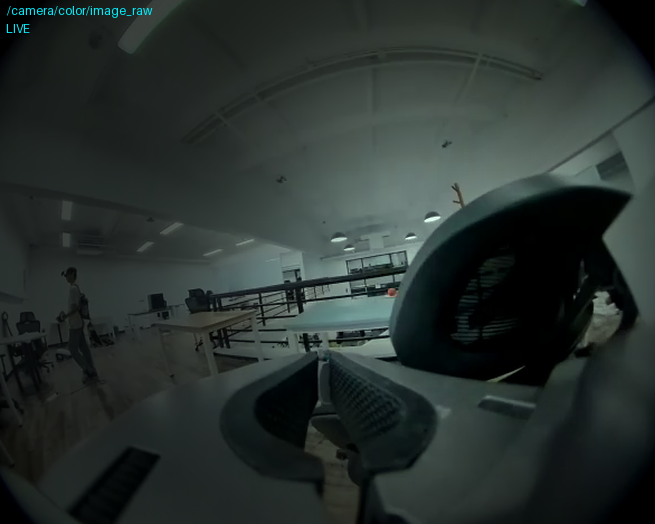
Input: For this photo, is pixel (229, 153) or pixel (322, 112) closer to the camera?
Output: pixel (322, 112)
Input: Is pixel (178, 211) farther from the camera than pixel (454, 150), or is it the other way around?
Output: pixel (454, 150)
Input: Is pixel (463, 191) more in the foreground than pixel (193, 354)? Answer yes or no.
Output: no
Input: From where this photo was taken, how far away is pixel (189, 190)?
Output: 2.17 m
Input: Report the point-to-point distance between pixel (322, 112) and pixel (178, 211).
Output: 2.82 m
